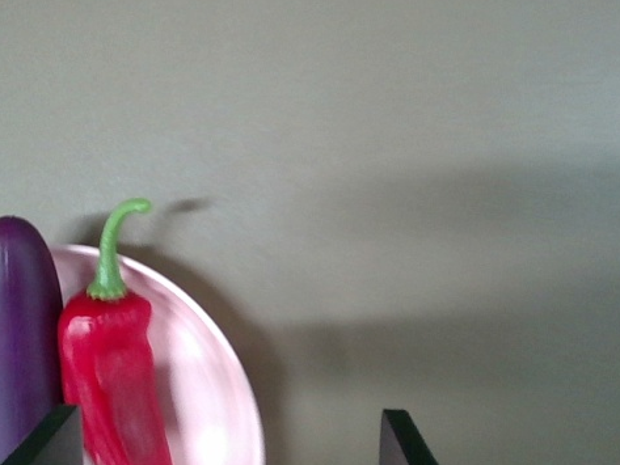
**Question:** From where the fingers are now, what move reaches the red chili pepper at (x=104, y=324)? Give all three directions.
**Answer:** left 6.2 centimetres, then up 2.0 centimetres, then forward 6.8 centimetres

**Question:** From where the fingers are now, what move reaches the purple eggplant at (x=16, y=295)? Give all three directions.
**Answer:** left 9.7 centimetres, then up 3.5 centimetres, then forward 5.8 centimetres

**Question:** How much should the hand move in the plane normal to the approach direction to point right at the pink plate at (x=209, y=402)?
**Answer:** left 1.8 centimetres, then down 2.9 centimetres

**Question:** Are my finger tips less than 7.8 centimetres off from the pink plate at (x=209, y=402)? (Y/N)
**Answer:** N

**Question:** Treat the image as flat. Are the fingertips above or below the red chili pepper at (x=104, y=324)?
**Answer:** below

